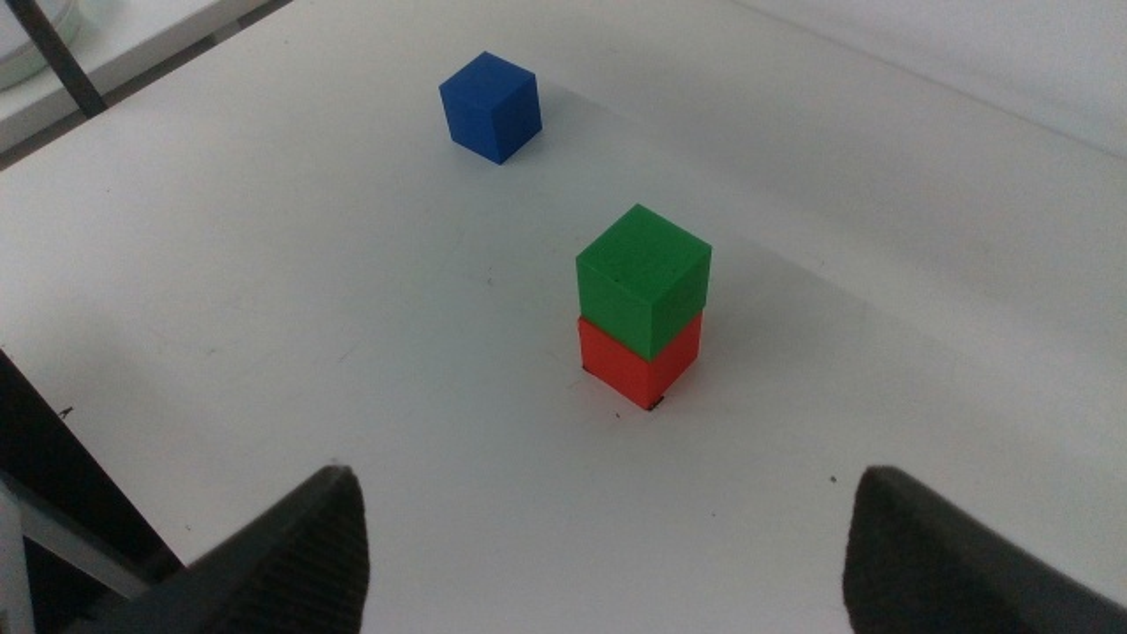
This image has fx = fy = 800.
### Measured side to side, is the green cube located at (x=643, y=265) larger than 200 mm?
no

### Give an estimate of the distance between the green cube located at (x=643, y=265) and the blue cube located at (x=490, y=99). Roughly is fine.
220 mm

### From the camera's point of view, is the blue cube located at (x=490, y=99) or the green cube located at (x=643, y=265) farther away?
the blue cube

